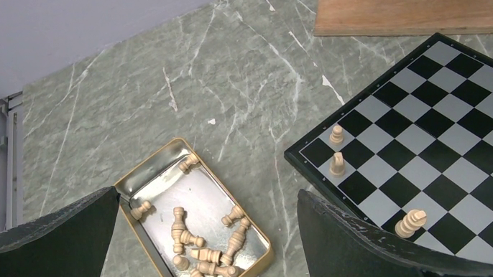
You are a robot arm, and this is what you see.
Q1. What's the fingertip-to-target distance if the target is the gold-rimmed rectangular metal tin at (210, 194)? Give it in m.
A1. approximately 0.268 m

